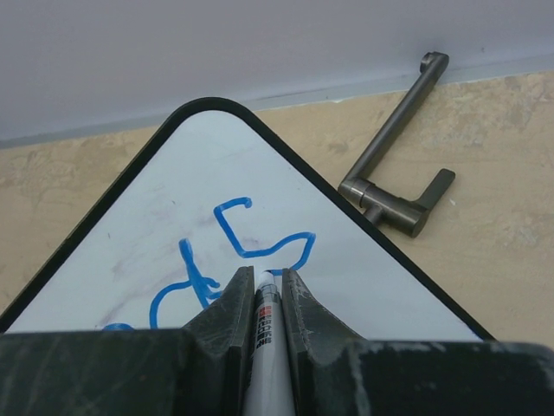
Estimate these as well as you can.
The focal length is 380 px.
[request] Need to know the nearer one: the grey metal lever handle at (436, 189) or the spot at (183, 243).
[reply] The spot at (183, 243)
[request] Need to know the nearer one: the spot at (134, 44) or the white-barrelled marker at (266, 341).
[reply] The white-barrelled marker at (266, 341)
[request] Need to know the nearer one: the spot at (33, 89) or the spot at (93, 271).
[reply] The spot at (93, 271)
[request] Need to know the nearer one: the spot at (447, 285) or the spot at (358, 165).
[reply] The spot at (447, 285)
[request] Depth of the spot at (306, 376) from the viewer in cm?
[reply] 6.4 cm
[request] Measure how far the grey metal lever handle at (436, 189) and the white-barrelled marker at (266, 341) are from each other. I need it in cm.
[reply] 30.5 cm
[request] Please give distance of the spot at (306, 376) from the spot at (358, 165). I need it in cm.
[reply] 33.8 cm
